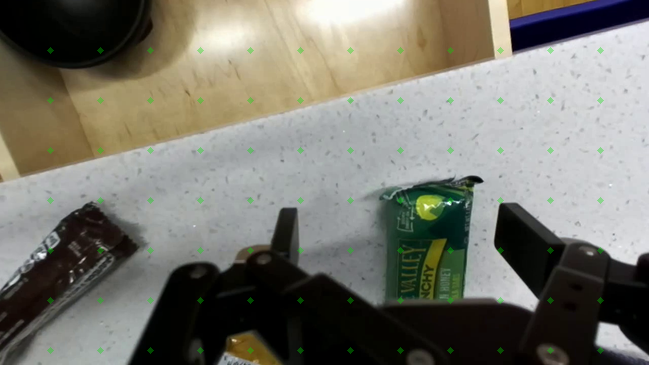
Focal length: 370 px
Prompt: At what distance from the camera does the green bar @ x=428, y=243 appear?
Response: 19.1 cm

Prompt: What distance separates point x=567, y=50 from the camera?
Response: 19.3 cm

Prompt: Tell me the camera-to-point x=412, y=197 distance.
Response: 18.9 cm

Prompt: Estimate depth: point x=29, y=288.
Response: 18.4 cm

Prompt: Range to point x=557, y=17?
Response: 53.9 cm

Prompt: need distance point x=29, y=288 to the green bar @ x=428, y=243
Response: 20.1 cm

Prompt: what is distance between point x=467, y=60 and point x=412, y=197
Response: 16.7 cm

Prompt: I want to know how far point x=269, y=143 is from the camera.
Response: 19.8 cm

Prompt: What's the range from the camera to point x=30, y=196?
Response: 20.0 cm

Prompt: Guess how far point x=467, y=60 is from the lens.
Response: 29.9 cm

